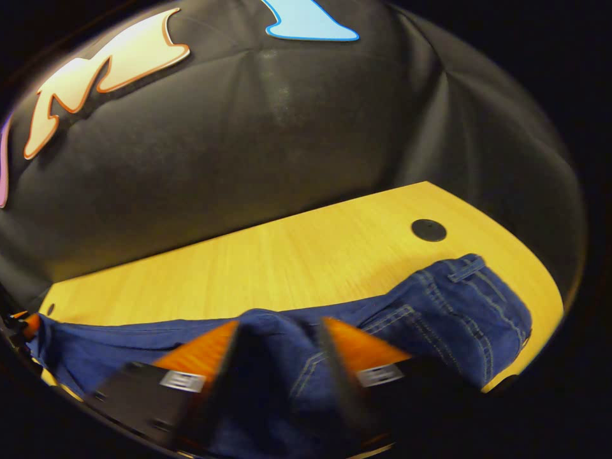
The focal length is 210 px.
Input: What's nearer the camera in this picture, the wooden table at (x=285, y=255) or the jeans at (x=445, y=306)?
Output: The jeans
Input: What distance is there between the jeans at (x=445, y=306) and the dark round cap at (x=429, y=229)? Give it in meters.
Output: 0.172 m
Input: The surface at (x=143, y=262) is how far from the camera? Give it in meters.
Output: 0.299 m
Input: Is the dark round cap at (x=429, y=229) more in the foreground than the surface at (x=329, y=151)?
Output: Yes
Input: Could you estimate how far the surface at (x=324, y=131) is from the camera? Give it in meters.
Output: 0.314 m
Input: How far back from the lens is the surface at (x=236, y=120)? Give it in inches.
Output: 10.2 in
